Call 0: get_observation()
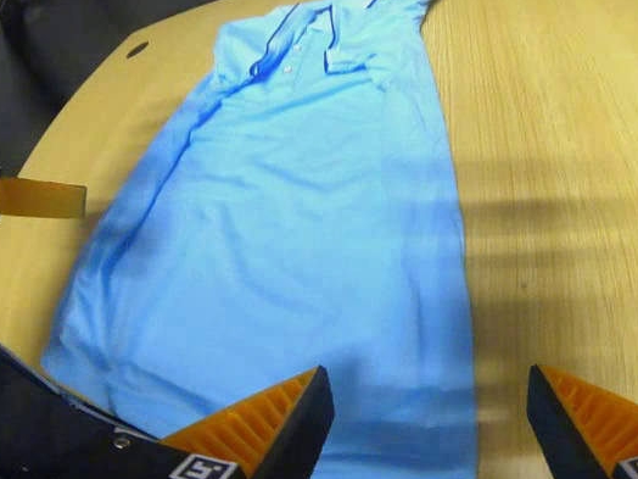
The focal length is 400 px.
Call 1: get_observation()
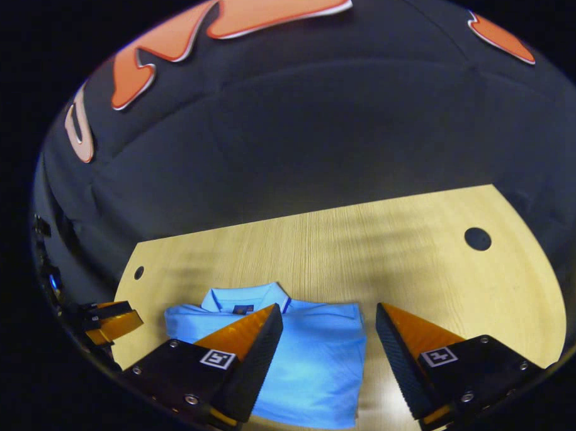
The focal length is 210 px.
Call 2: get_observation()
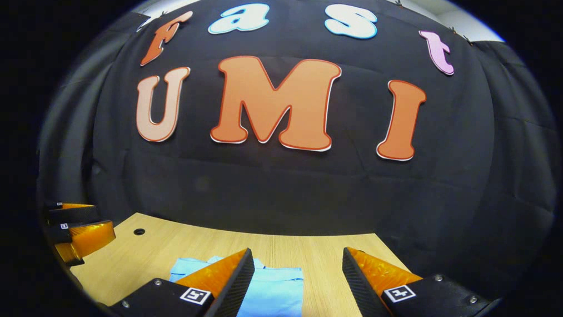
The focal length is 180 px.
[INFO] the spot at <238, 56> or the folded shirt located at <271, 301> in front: the folded shirt located at <271, 301>
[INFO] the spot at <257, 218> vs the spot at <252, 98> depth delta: 10.5 centimeters
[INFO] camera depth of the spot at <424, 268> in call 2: 43.0 centimeters
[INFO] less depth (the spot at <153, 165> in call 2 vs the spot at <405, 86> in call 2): the spot at <405, 86> in call 2
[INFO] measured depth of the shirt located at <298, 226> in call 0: 25.5 centimeters
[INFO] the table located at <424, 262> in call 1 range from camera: 23.5 centimeters
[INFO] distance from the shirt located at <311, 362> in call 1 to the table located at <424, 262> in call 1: 22.1 centimeters
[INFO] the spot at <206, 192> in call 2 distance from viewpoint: 55.7 centimeters
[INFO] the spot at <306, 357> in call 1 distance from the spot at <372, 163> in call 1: 32.0 centimeters
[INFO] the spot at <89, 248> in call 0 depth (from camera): 31.1 centimeters
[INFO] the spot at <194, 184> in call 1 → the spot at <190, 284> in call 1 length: 22.6 centimeters
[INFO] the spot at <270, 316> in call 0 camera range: 22.9 centimeters
